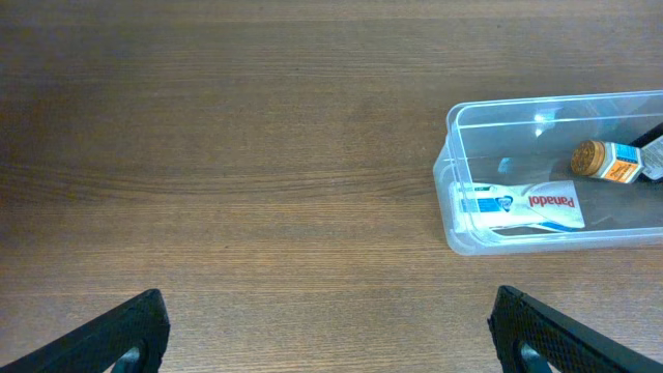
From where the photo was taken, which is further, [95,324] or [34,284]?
[34,284]

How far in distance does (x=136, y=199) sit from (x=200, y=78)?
0.178m

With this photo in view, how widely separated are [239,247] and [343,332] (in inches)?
5.36

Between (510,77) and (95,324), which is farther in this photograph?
(510,77)

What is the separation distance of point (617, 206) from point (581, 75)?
0.188 metres

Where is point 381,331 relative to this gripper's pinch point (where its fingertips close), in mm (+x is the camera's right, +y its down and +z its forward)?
(48, 105, 228)

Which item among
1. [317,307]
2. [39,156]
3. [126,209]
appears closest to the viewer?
[317,307]

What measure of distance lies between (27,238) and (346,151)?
0.359 m

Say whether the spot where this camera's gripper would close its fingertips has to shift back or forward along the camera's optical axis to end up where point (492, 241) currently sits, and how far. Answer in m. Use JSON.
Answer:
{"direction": "forward", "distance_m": 0.165}

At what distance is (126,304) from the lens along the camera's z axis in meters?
0.082

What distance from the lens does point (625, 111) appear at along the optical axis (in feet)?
1.079

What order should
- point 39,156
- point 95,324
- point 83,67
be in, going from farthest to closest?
point 83,67
point 39,156
point 95,324

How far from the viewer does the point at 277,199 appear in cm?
37.5

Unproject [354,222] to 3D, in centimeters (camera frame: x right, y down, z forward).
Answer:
(2.4, 3.8, 36.5)

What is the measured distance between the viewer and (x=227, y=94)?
1.418 feet

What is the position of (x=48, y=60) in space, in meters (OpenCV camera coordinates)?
(-0.388, -0.173, 0.454)

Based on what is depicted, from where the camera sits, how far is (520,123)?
334mm

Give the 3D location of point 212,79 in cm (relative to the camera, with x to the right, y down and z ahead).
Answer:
(-15.8, -14.2, 44.2)

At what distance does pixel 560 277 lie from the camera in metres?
0.343

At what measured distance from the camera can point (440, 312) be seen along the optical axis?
1.083ft

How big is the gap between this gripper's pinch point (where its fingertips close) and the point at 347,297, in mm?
252

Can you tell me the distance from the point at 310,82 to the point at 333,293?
26.6 centimetres

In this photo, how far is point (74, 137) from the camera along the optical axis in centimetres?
40.6

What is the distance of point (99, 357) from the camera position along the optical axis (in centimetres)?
6.8

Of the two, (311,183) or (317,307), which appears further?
(311,183)

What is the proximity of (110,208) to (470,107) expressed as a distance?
1.278 ft

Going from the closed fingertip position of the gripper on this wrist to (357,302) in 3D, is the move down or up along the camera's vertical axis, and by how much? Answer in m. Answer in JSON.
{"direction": "down", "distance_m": 0.080}
